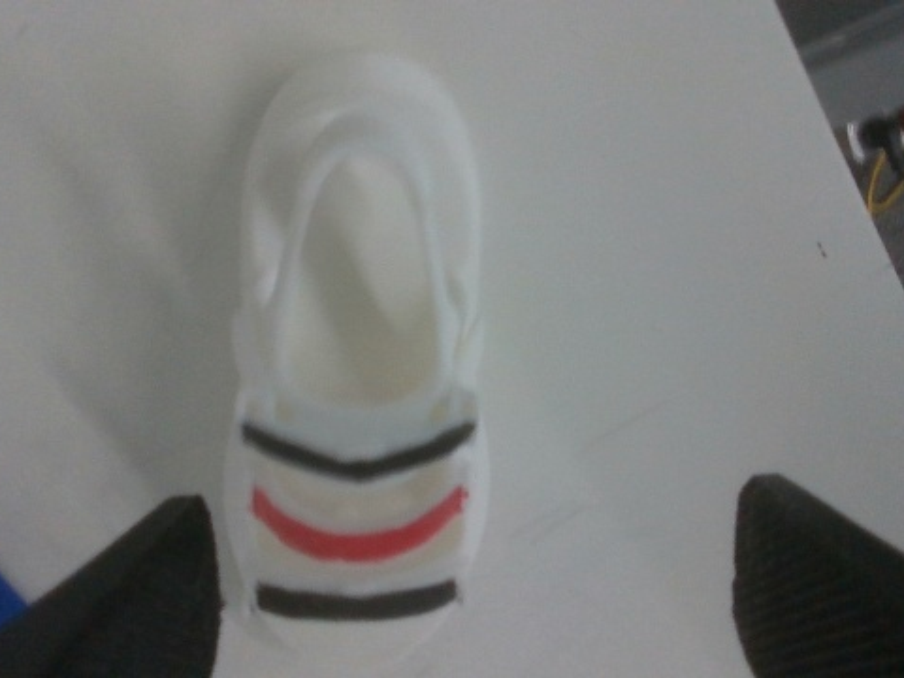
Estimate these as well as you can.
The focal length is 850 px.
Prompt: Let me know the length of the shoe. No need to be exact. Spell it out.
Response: Eleven centimetres

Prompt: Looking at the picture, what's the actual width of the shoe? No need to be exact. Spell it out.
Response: Five centimetres

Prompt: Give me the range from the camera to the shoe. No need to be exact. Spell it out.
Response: Eighteen centimetres

